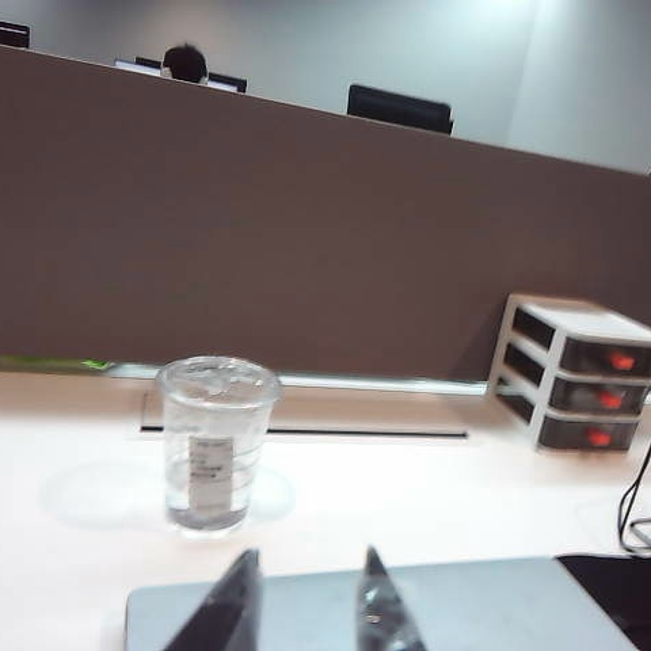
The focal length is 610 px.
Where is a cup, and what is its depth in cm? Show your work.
Location: (217, 399)
Edge pixels: (218, 357), (218, 530)
Size in the image = 530 - 357 = 173 px
Actual size ≈ 13.5 cm
Depth = focal length * actual size / size in the image = 610 * 13.5 / 173 = 47.6 cm
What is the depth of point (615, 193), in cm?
81.5
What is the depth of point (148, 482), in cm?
53.3
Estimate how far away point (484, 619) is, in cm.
41.5
